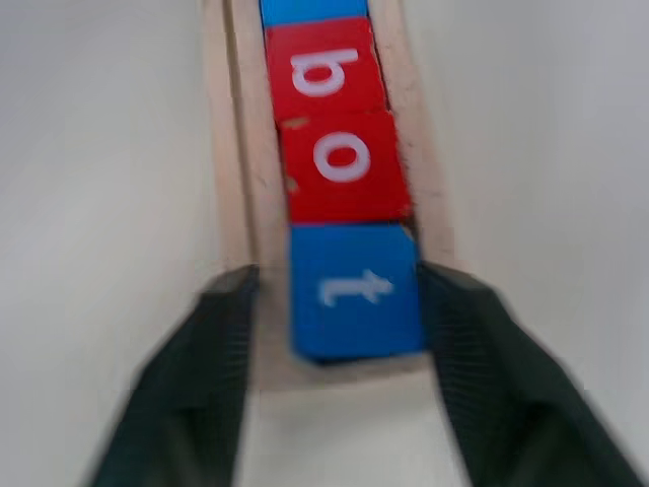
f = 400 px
**How far off is the point at (427, 299) from the point at (339, 338) in mm?**
As the crow flies, the point at (339, 338) to the point at (427, 299) is 23 millimetres.

**What's the camera's distance to the point at (338, 420) in mm?**
As far as I can tell, the point at (338, 420) is 100 millimetres from the camera.

**Estimate depth: the point at (195, 236). Report lengths in mm.**
In this image, the depth of the point at (195, 236) is roughly 117 millimetres.

**Looking at this photo, what's the depth of the point at (427, 299) in mm?**
From the lens, the point at (427, 299) is about 97 millimetres away.

**The point at (339, 338) farther than the point at (164, 368) by in mm?**
Along the optical axis, the point at (339, 338) is offset behind the point at (164, 368) by 30 millimetres.

